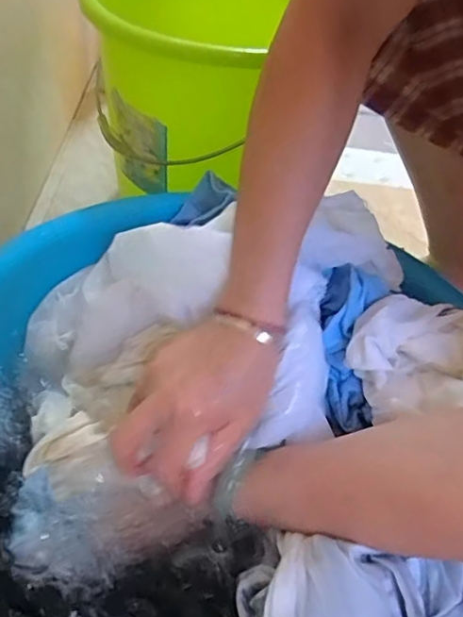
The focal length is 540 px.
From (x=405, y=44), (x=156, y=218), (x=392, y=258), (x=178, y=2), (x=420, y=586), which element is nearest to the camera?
(x=420, y=586)

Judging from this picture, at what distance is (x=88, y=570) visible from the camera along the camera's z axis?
0.365 m

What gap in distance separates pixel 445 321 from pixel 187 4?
1.694ft

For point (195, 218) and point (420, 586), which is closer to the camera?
point (420, 586)

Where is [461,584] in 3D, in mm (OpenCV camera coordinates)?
(136, 162, 350)

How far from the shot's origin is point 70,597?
354mm

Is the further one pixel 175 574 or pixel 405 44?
pixel 405 44

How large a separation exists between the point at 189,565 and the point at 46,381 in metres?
0.189

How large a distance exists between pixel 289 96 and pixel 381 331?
0.563 feet

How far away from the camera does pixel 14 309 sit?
470mm

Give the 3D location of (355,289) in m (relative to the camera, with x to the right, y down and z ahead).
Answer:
(0.093, -0.016, 0.417)

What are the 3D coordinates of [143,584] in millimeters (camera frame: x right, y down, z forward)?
(-56, 173, 363)

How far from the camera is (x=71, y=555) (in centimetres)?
36.6

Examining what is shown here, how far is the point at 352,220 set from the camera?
0.450 m

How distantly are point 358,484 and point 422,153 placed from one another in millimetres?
327

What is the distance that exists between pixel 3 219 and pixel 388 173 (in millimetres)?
610

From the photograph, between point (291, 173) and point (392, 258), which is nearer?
point (291, 173)

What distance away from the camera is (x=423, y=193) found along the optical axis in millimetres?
545

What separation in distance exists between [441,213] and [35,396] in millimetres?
427

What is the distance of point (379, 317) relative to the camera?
15.41 inches

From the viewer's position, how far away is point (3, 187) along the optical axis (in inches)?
24.28

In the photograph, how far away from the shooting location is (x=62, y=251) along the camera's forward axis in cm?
48.5

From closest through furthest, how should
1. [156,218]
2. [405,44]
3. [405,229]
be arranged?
[405,44], [156,218], [405,229]
